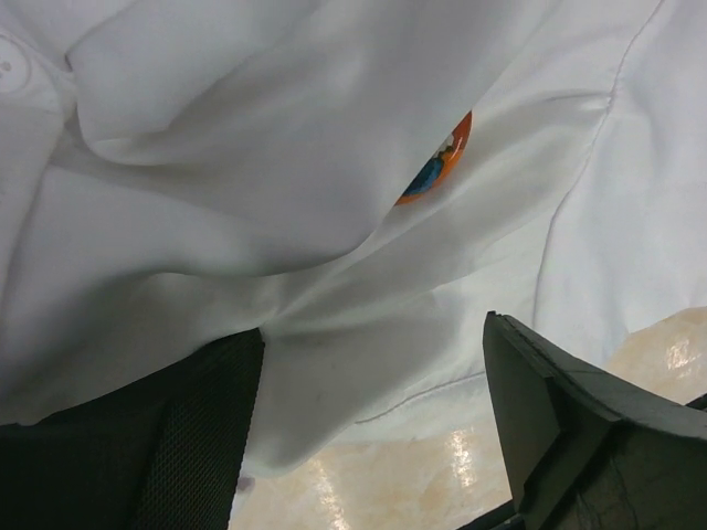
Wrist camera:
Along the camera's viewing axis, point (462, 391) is 188mm out.
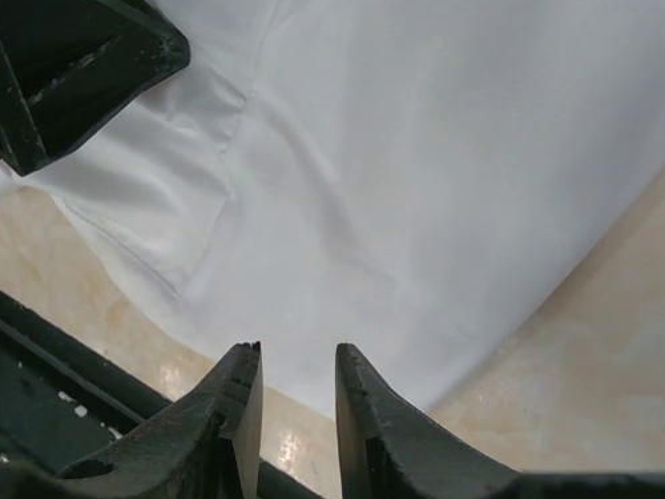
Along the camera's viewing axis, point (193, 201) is 260mm out.
